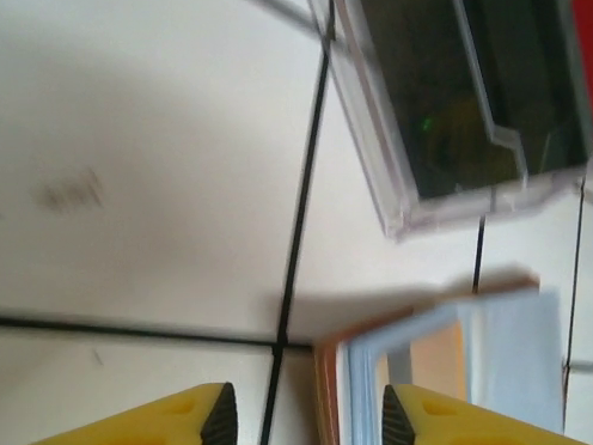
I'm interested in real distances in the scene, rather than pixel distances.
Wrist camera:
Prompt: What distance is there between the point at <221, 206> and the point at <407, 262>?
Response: 8.0 cm

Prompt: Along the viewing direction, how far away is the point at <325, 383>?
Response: 13.6 cm

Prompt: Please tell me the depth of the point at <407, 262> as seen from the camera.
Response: 17.8 cm

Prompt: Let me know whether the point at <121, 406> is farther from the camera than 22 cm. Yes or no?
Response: no

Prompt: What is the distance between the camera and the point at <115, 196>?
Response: 11.4 cm

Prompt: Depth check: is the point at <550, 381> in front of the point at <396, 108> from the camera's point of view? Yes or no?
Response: no

